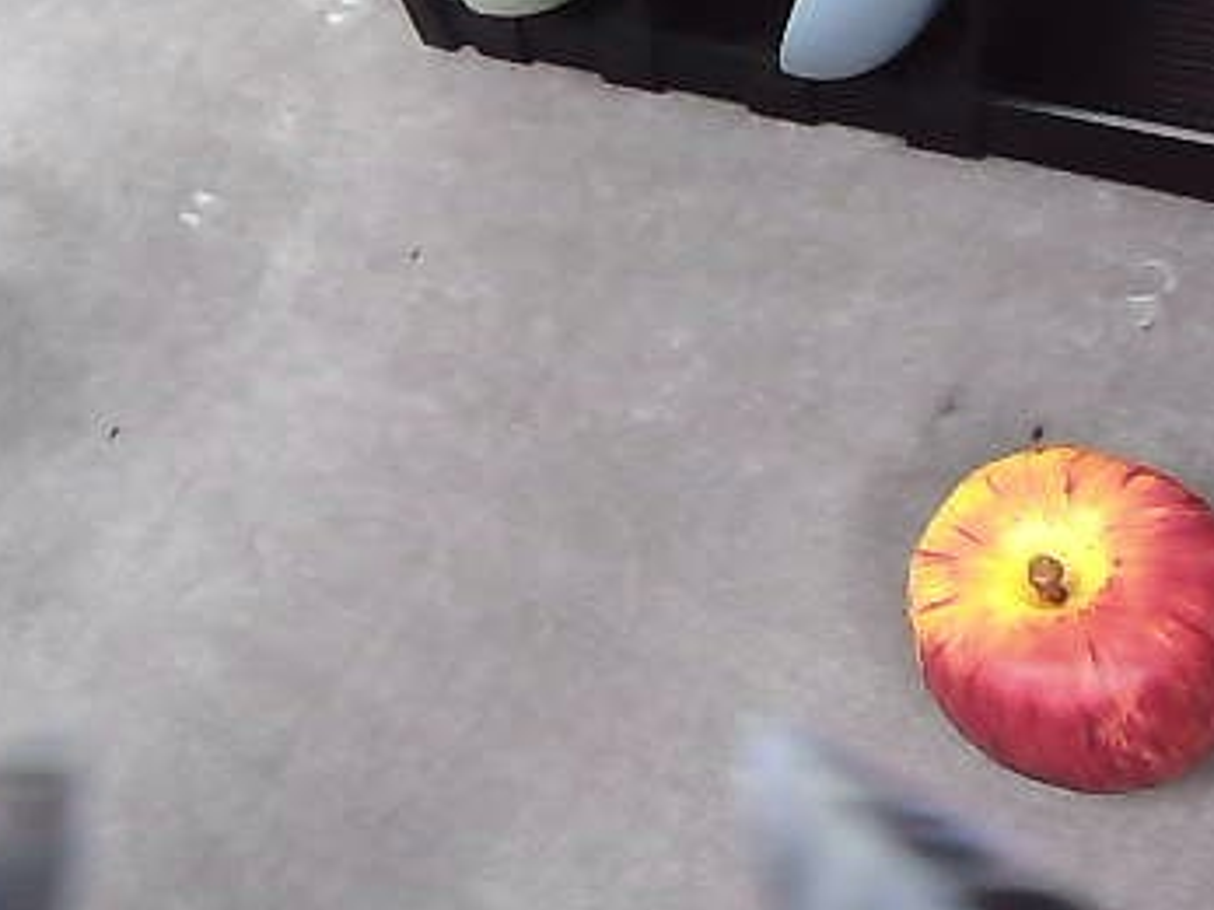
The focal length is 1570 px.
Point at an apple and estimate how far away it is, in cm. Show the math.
Position in the image: (1079, 589)
Opposite edges: (1082, 449), (1082, 789)
Apparent size = 789 − 449 = 340 px
Real size ≈ 7.2 cm
Distance from the camera = focal length × real size ÷ apparent size = 1570 × 7.2 ÷ 340 = 33.2 cm
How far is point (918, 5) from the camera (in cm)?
42.0
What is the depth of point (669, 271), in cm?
49.5
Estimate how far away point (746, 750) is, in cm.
40.1
